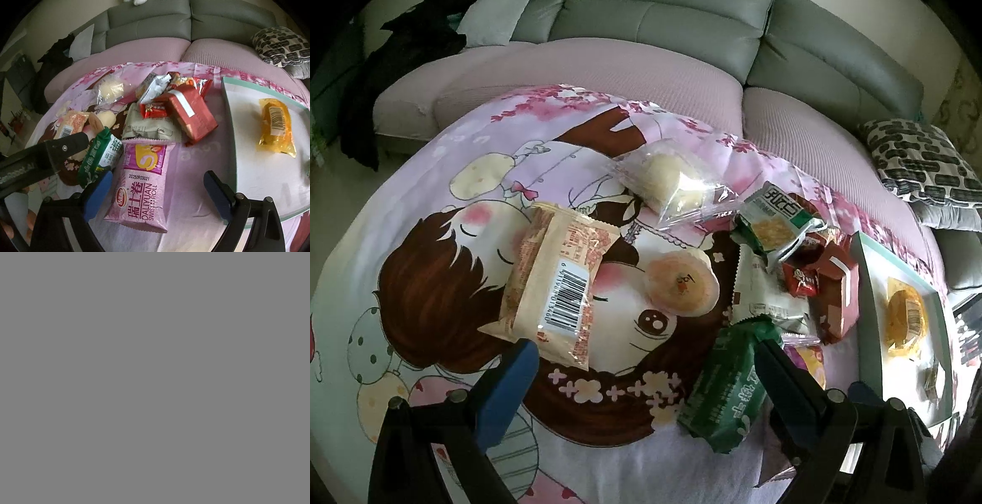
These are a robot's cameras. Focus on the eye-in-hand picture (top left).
Ranking the red box at <193, 116> and the pink Swiss roll packet at <144, 186> by depth, the farther comes out as the red box.
The white tray at <252, 174> appears at a camera distance of 10.7 centimetres.
Depth comparison of the pink cartoon-print cloth at <193, 159> and the surface at <72, 68>: the farther is the surface at <72, 68>.
The actual distance between the pink cartoon-print cloth at <193, 159> and the pink Swiss roll packet at <144, 186> is close to 6.9 centimetres.
The camera is separated from the surface at <158, 101> by 14.8 centimetres.
